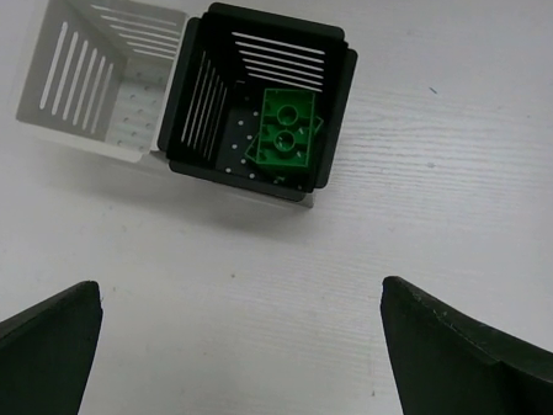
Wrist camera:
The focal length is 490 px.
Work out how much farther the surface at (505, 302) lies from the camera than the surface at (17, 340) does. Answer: 22.8 centimeters
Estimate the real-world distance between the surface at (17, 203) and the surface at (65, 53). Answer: 13.6 centimeters
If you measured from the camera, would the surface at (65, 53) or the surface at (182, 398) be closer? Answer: the surface at (65, 53)
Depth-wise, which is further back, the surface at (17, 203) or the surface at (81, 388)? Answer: the surface at (17, 203)
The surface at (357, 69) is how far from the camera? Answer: 34.1 centimeters
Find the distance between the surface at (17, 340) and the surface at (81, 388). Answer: 4.0 centimeters
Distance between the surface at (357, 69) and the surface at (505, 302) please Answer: 18.5 centimeters
